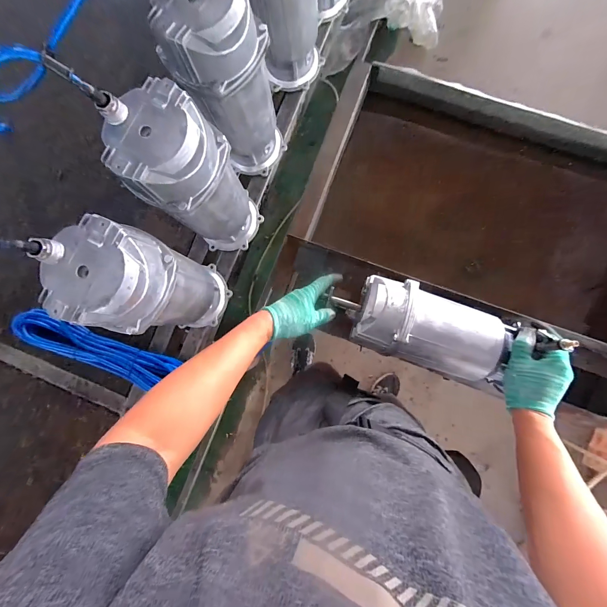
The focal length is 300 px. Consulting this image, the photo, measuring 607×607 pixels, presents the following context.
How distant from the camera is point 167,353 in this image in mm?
628

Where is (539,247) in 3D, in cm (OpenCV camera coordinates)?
(64.4, -15.1, 80.5)

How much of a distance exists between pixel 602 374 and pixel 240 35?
84.2 cm

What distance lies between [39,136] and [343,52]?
4.588 feet

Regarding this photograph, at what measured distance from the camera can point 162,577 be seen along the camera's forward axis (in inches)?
7.63

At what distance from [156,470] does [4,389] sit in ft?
2.07

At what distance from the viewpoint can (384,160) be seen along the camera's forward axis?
0.82m

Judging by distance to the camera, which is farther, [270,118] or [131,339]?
[131,339]

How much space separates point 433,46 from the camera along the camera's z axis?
147.4cm

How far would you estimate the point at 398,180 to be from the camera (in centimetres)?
84.4

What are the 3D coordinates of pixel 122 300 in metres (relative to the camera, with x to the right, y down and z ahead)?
(-0.200, -0.004, 0.327)

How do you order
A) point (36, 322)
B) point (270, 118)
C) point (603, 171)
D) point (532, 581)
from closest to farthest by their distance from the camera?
1. point (532, 581)
2. point (270, 118)
3. point (36, 322)
4. point (603, 171)

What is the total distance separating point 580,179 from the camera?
737 mm

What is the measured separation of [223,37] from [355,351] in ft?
4.14

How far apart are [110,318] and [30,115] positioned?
62.3 cm

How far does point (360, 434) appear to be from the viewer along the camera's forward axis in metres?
0.36

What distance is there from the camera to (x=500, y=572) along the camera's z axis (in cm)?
23.3

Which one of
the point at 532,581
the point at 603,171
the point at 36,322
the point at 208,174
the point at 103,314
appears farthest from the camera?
the point at 603,171

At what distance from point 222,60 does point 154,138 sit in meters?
0.15

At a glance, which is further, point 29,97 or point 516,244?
point 516,244

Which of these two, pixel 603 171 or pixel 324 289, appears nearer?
pixel 324 289

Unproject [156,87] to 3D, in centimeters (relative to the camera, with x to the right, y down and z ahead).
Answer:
(-16.7, -24.5, 33.6)

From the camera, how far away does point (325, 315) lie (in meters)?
0.51
